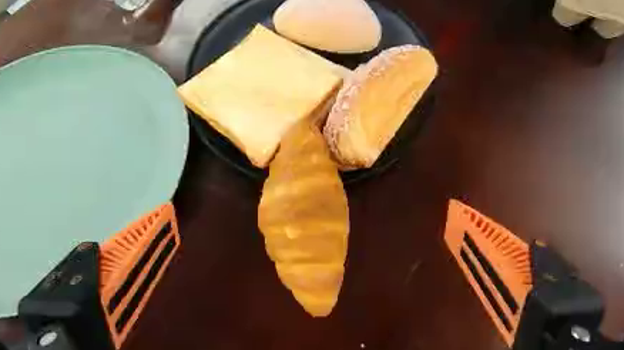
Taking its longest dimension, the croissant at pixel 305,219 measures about 142 millimetres.
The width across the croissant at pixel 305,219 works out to 66 millimetres.
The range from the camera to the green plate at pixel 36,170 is 311 millimetres.
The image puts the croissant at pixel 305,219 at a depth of 237 millimetres.
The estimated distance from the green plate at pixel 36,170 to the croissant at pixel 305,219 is 259 millimetres.
